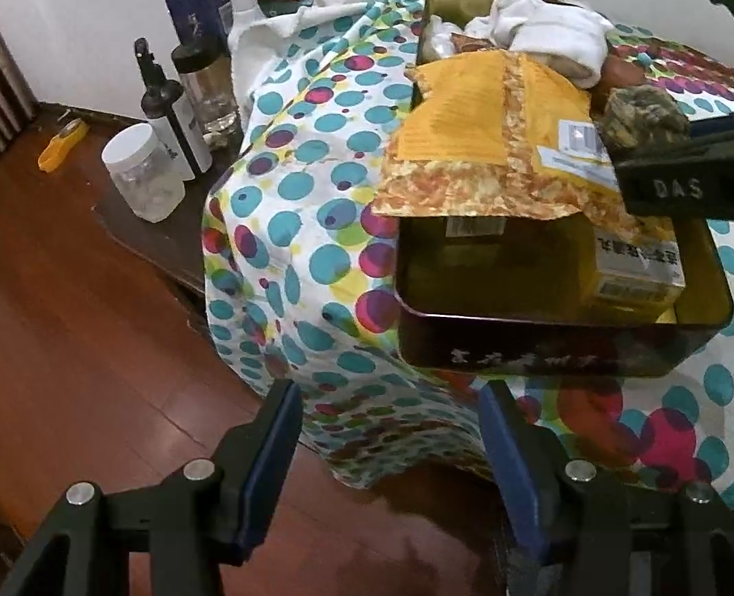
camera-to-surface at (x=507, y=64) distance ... 18 cm
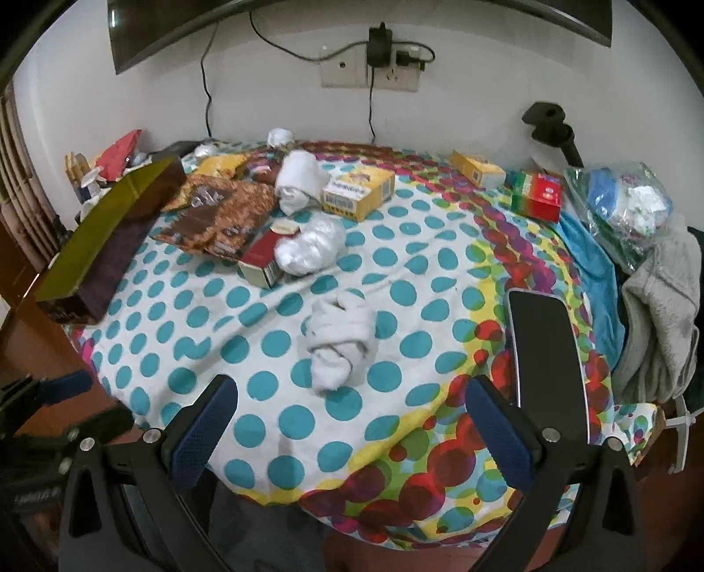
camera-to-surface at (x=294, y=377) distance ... 19 cm
